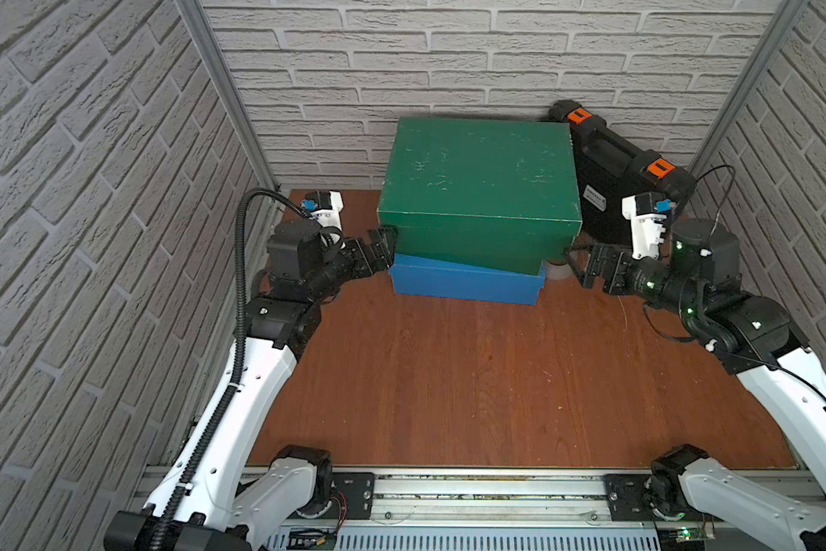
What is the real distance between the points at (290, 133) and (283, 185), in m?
0.190
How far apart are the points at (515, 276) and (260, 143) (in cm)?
75.8
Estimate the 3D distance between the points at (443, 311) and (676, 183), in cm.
56.1
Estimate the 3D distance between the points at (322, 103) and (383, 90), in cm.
15.8
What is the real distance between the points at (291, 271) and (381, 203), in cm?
22.1
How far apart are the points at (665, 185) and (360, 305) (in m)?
0.705
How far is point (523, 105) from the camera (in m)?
1.068
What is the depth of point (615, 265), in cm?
58.4
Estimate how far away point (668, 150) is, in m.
1.172
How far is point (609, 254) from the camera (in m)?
0.596
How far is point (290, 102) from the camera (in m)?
1.063
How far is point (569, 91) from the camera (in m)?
1.043
